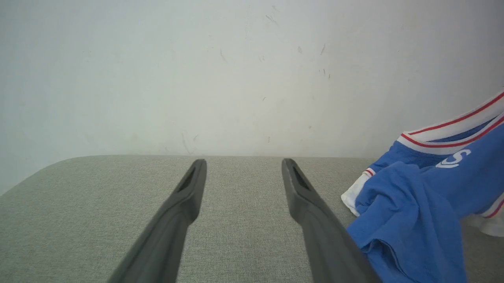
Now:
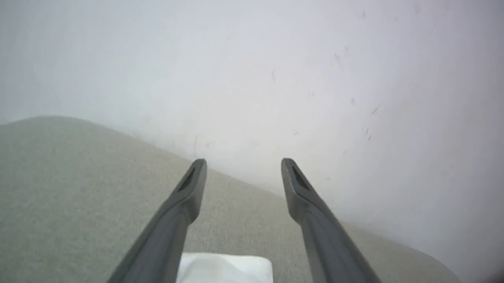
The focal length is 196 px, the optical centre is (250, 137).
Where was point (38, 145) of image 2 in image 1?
[51, 183]
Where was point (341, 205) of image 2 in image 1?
[330, 145]
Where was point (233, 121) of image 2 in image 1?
[206, 109]
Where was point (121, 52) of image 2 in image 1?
[87, 88]
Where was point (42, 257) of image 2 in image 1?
[81, 246]
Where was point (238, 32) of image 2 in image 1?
[176, 30]
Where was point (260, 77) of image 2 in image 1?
[212, 61]
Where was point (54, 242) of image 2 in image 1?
[86, 235]
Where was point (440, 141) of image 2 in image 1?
[392, 54]
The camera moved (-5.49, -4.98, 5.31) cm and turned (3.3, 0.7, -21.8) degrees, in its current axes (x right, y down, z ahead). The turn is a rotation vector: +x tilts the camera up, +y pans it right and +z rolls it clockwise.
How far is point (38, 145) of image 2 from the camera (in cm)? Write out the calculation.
Same point in image 1: (51, 183)
Lens distortion: too large to triangulate
Depth by eye ≈ 27.7 cm
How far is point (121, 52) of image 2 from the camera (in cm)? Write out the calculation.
Same point in image 1: (87, 88)
Lens distortion: too large to triangulate
Depth by eye ≈ 45.9 cm
